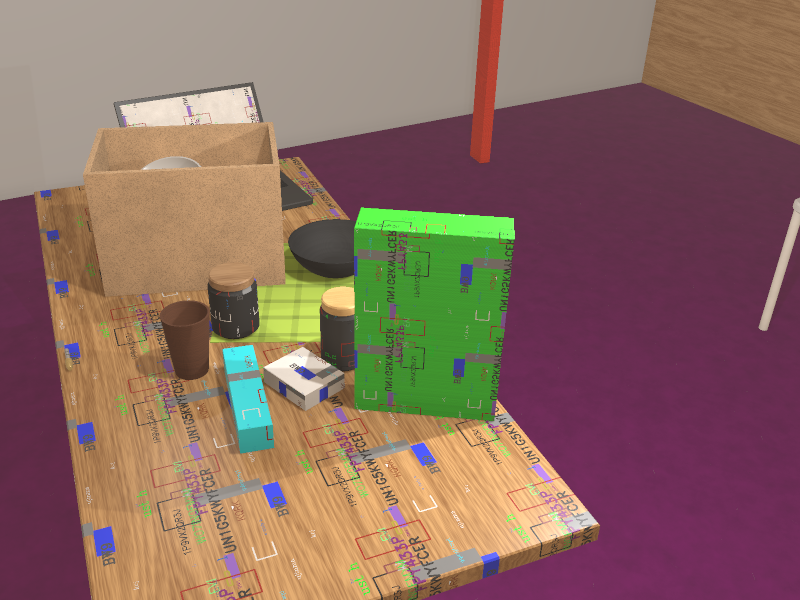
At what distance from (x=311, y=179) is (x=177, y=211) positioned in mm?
528

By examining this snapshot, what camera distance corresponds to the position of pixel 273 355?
4.235 ft

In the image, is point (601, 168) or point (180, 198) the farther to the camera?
point (601, 168)

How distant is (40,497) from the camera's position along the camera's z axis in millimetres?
2077

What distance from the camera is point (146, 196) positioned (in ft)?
4.390

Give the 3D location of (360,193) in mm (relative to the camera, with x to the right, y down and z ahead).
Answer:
(-169, -455, 3619)

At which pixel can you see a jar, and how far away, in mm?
(337, 327), 1213 mm

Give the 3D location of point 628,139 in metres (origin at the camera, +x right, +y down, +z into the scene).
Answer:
(1.144, -0.804, 4.246)

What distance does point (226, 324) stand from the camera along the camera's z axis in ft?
4.268

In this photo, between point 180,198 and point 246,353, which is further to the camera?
point 180,198

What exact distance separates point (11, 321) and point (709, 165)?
3.065 m

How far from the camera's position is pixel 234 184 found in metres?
1.354

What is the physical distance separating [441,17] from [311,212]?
272.8cm

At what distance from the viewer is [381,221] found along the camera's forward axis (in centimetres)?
105.2

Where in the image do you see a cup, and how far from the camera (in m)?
[187,337], 1.185 m

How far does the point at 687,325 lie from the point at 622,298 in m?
0.242

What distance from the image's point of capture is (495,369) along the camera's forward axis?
1.126 m

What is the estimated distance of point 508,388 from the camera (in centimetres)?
249.6
